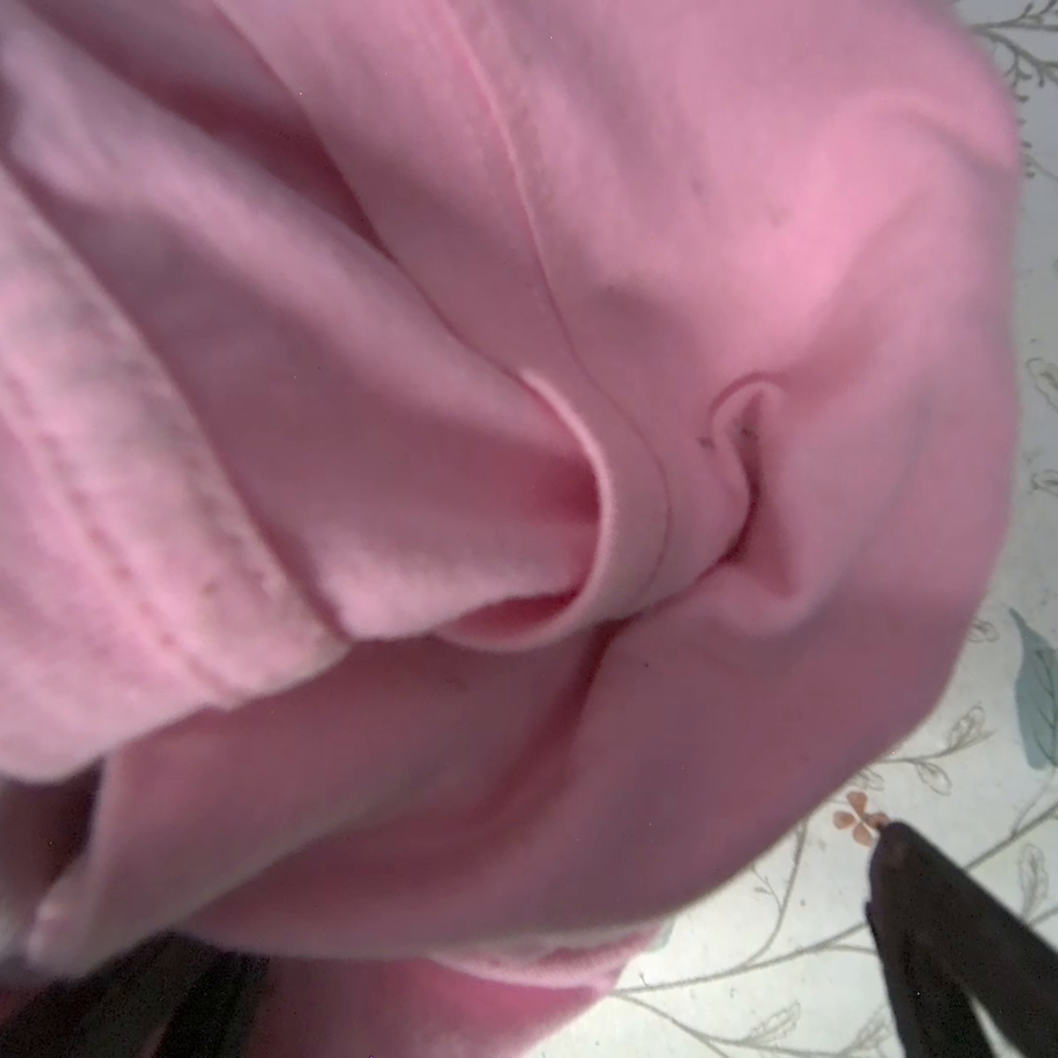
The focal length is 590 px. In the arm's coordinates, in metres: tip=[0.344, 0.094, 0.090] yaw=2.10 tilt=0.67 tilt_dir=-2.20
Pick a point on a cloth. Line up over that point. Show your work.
Cloth: at (504, 236)
Going straight down, the gripper lands at: (661, 747)
Error right in the picture ≈ 0.002 m
Error up in the picture ≈ 0.080 m
Picture right, in the arm's axes = (cos(yaw), sin(yaw)) = (cos(2.10), sin(2.10)) = (-0.505, 0.863)
Picture up, in the arm's axes = (-sin(yaw), cos(yaw)) = (-0.863, -0.505)
Move = error right × picture right + error up × picture up = 0.002 × (-0.505, 0.863) + 0.080 × (-0.863, -0.505) = (-0.070, -0.039) m
Goal = tip + move = (0.344, 0.094) + (-0.070, -0.039) = (0.274, 0.055) m
Length of the move = √((-0.070)² + (-0.039)²) = 0.080 m
Lined up before the move (within 0.02 m)? 0.080 ≥ 0.02, so no
